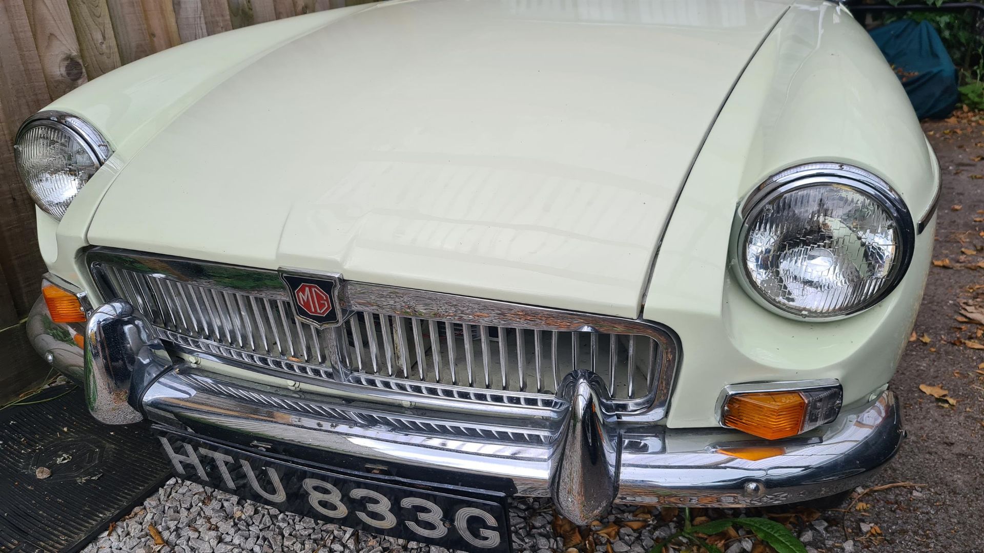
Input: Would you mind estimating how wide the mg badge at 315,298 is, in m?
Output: roughly 0.096 m
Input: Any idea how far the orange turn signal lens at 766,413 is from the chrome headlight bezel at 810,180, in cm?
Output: roughly 27.9 cm
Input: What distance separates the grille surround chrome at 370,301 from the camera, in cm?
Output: roughly 108.5 cm
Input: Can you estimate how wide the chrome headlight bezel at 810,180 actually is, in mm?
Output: roughly 212 mm
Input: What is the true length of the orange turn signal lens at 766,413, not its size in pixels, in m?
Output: roughly 0.094 m
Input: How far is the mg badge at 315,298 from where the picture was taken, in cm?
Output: roughly 110.3 cm
